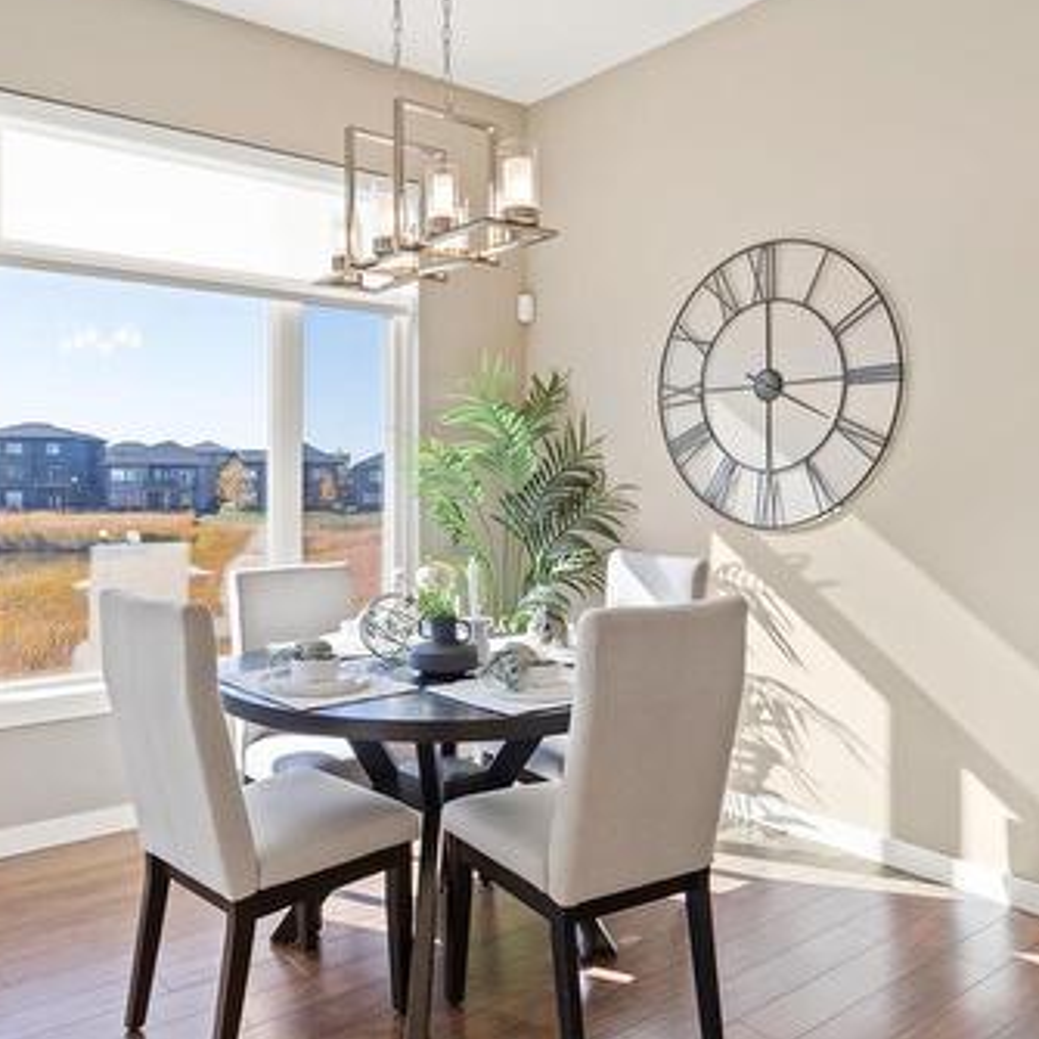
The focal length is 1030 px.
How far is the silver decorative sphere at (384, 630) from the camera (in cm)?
284.2
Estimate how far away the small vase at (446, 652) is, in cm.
259.1
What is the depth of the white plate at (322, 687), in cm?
237.7
